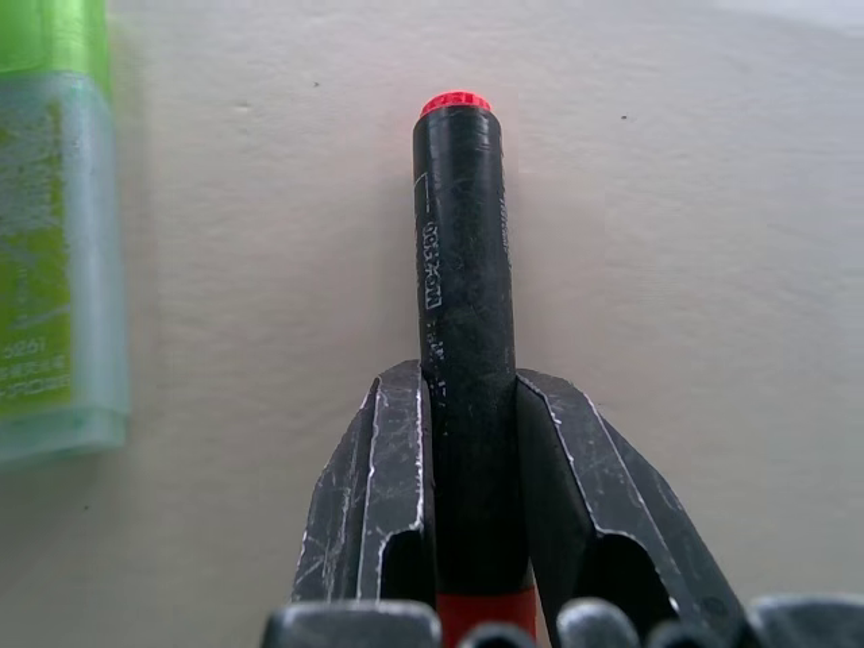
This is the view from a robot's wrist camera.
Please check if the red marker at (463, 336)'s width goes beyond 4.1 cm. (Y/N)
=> N.
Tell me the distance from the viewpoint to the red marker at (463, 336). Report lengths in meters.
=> 0.091 m.
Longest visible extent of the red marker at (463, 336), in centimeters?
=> 8.9 cm.
